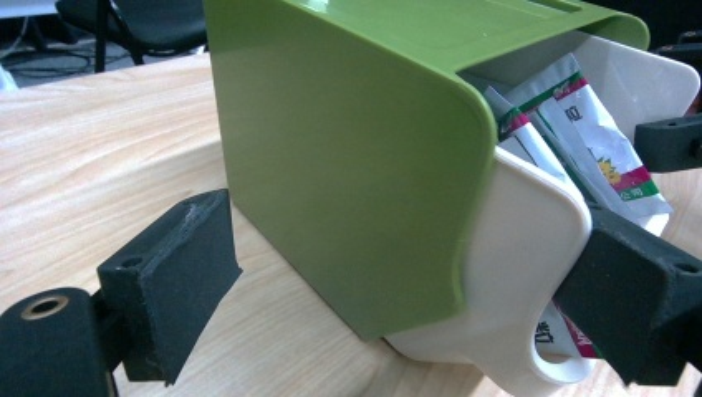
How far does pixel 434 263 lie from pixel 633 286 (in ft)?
0.16

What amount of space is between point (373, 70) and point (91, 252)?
0.17m

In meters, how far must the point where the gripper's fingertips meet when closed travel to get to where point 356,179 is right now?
0.02

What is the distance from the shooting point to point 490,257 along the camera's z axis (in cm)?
8.8

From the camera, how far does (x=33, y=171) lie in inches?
8.63

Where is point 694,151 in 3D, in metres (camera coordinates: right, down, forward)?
(0.146, -0.020, 0.152)

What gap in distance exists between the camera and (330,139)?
12.1 centimetres

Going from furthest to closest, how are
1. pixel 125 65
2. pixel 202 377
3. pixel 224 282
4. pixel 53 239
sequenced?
pixel 125 65 → pixel 53 239 → pixel 202 377 → pixel 224 282

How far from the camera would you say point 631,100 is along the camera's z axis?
164 mm

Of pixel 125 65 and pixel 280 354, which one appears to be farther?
pixel 125 65

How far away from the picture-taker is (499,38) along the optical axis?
108 mm

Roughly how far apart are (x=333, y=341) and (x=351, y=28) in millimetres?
130

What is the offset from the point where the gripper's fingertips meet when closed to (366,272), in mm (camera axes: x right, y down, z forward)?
(-4, 20, 23)

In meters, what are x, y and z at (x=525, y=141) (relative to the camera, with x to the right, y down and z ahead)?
(0.062, -0.020, 0.127)

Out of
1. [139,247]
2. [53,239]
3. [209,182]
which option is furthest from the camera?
[209,182]

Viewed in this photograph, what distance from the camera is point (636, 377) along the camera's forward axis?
0.07 metres

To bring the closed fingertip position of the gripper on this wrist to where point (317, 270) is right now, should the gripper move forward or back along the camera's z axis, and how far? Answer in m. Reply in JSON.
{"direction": "forward", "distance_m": 0.054}

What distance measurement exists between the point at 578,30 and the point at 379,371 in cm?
17.9

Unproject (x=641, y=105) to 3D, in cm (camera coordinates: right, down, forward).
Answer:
(13.2, -4.3, 16.2)

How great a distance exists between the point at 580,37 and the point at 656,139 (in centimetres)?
5.6

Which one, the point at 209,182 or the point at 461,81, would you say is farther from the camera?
the point at 209,182

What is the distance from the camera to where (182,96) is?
0.996 feet

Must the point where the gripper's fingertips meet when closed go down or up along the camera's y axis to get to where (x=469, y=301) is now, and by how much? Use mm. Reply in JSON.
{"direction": "down", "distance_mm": 25}

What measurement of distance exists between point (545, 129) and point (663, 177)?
0.791 feet

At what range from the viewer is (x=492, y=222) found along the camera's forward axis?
3.31 inches

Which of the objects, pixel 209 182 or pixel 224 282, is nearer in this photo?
pixel 224 282

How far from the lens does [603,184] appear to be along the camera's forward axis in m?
0.14
